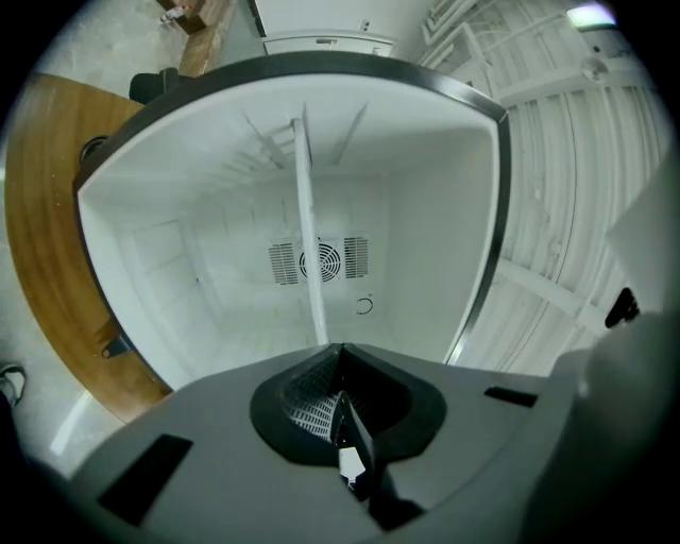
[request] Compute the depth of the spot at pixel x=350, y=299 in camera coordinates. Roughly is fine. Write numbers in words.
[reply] three hundred fifty-nine millimetres
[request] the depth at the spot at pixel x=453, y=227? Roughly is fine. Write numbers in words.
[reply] one hundred eighty millimetres
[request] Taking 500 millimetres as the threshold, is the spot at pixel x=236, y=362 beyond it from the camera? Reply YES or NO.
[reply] NO
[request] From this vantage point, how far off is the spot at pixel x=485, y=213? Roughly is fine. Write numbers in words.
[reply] one hundred thirty-three millimetres
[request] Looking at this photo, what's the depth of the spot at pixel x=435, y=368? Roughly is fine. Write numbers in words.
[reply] sixty-four millimetres
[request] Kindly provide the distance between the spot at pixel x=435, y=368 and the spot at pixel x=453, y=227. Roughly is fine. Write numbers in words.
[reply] one hundred eighty-four millimetres
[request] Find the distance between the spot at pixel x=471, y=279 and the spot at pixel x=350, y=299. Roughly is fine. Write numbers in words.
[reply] two hundred forty-four millimetres
